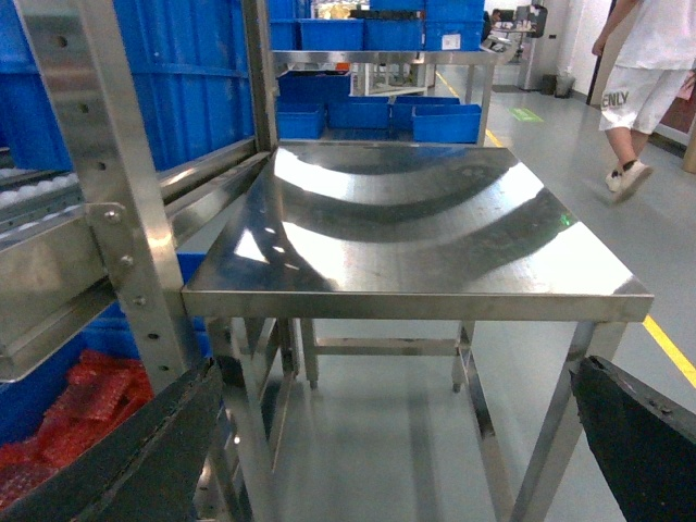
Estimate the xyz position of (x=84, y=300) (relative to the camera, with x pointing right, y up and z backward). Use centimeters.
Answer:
(-26.0, -2.9, -41.5)

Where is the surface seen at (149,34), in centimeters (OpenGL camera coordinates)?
(-31.7, 36.4, -66.5)

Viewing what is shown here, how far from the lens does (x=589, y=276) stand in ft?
1.723

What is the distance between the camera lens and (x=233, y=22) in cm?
91.1

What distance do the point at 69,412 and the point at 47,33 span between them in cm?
74.3

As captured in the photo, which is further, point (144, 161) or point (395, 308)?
point (395, 308)

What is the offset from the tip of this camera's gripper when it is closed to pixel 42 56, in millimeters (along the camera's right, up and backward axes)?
(-253, 190, -237)

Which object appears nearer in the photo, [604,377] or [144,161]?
[604,377]

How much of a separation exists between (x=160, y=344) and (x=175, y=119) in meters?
0.415

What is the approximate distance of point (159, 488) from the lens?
0.073m

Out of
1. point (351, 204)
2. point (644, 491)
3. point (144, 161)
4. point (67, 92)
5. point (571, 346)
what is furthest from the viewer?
point (351, 204)

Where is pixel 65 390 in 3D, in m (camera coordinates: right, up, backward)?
(-0.590, -0.245, -0.881)

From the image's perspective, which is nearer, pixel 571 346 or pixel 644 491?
pixel 644 491

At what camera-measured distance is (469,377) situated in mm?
1195

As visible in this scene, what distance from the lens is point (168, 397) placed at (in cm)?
8.2

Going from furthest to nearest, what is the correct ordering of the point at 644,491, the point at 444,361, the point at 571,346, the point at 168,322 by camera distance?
the point at 444,361 > the point at 571,346 > the point at 168,322 > the point at 644,491

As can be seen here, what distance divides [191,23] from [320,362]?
1.089 metres

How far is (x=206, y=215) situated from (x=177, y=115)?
0.743 feet

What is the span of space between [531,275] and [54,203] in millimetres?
697

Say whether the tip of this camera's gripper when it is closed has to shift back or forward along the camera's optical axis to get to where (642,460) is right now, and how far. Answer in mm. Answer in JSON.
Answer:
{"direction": "back", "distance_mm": 22}

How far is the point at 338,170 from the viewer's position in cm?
89.1

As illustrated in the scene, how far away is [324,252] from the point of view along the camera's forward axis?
1.914 feet

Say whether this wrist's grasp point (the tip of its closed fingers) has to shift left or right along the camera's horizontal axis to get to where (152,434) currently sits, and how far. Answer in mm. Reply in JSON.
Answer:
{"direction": "left", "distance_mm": 43}

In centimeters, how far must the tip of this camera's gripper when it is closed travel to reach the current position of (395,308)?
40.6

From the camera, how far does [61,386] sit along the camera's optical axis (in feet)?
2.972

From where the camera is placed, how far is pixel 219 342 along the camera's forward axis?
55.2cm

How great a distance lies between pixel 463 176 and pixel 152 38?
582 millimetres
